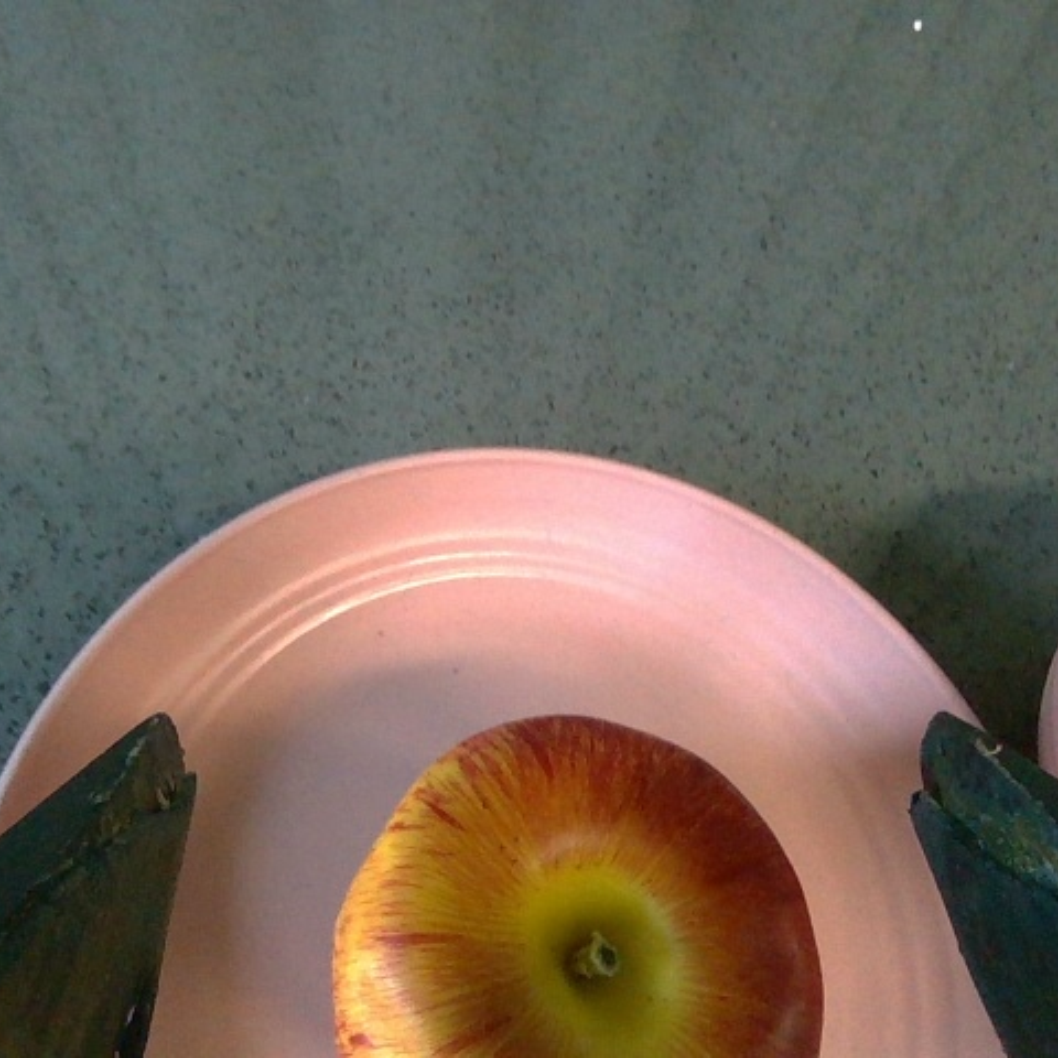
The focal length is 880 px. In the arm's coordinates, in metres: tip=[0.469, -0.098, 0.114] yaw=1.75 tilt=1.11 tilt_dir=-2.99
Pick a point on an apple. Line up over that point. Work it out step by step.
Apple: at (580, 902)
Spot straight below the gripper: (506, 800)
Gap right in the picture ≈ 0.010 m
Gap up in the picture ≈ -0.014 m
Picture right, in the arm's axes = (cos(yaw), sin(yaw)) = (cos(1.75), sin(1.75)) = (-0.178, 0.984)
Picture up, in the arm's axes = (-sin(yaw), cos(yaw)) = (-0.984, -0.178)
Move = gap right × picture right + gap up × picture up = 0.010 × (-0.178, 0.984) + (-0.014) × (-0.984, -0.178) = (0.012, 0.012) m
Target = tip + move = (0.469, -0.098) + (0.012, 0.012) = (0.481, -0.086) m
Length of the move = √(0.012² + 0.012²) = 0.017 m
Lined up before moving (within 0.02 m)? 0.017 < 0.02, so yes
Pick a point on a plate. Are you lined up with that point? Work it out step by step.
Plate: at (415, 598)
Spot straight below the gripper: (506, 800)
Gap right in the picture ≈ -0.014 m
Gap up in the picture ≈ 0.064 m
Picture right, in the arm's axes = (cos(yaw), sin(yaw)) = (cos(1.75), sin(1.75)) = (-0.178, 0.984)
Picture up, in the arm's axes = (-sin(yaw), cos(yaw)) = (-0.984, -0.178)
Move = gap right × picture right + gap up × picture up = -0.014 × (-0.178, 0.984) + 0.064 × (-0.984, -0.178) = (-0.060, -0.025) m
Target = tip + move = (0.469, -0.098) + (-0.060, -0.025) = (0.409, -0.123) m
Length of the move = √((-0.060)² + (-0.025)²) = 0.065 m
Lined up (within 0.02 m)? 0.065 ≥ 0.02, so no
